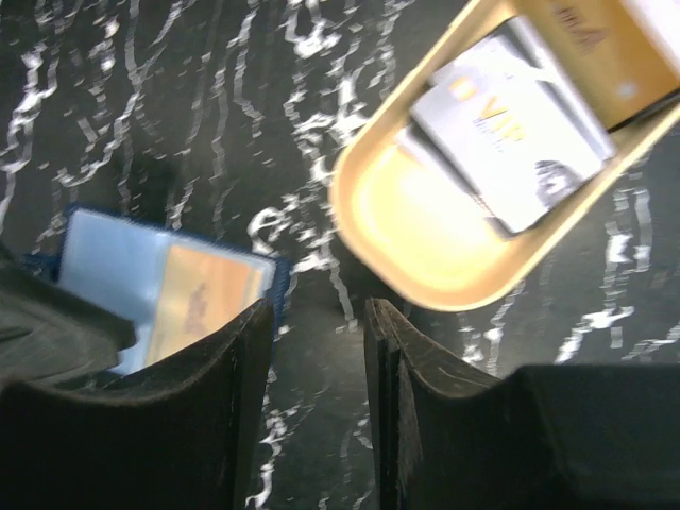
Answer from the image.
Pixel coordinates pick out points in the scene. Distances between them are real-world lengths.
Q: Distance of the spot at pixel (242, 428) relative to the spot at pixel (475, 322)? Round it.
A: Around 0.17 m.
Q: Depth of the spot at pixel (242, 428) from the viewer? Round it.
A: Around 0.09 m.
Q: Depth check: which is nearer the camera, the spot at pixel (361, 217) or the spot at pixel (641, 88)?
A: The spot at pixel (641, 88).
Q: Tell me the distance between the camera and the spot at pixel (318, 343). Round it.
A: Around 0.25 m.
Q: Work out how far the spot at pixel (651, 159) is from the spot at pixel (318, 343). Round it.
A: Around 0.21 m.
Q: distance camera the spot at pixel (651, 159)
Round it.
A: Around 0.22 m.
